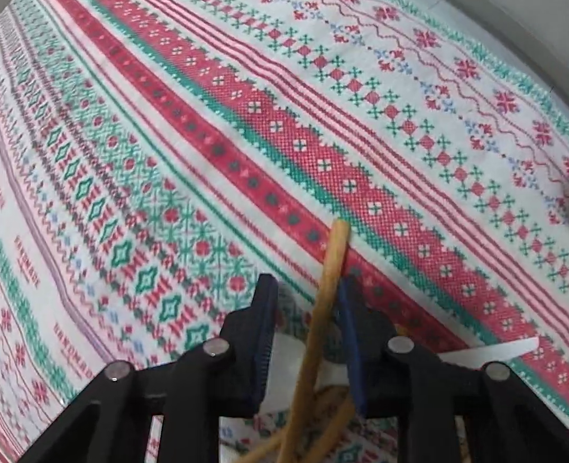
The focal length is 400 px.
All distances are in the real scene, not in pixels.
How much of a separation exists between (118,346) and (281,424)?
8.6cm

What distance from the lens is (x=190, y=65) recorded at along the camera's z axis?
160 millimetres

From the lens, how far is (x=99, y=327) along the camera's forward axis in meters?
0.143

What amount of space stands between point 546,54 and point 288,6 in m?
0.543

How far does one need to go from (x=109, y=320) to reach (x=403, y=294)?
0.458 ft

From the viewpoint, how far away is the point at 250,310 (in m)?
0.090

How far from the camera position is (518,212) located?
129mm

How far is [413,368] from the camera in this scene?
63 mm

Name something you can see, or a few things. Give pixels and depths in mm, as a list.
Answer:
- thicker wooden stick (321,335): 127 mm

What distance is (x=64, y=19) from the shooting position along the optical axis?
0.605 ft

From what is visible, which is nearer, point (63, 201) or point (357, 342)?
point (357, 342)

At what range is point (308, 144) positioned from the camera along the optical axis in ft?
0.473

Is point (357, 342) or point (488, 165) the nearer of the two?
point (357, 342)

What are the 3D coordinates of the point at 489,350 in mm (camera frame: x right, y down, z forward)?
(92, 57, 121)

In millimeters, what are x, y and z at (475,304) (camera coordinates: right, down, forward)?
(85, 35, 127)

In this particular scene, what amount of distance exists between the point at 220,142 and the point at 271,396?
0.118 meters

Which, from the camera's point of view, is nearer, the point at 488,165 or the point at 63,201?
the point at 488,165

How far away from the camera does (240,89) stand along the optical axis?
0.497ft
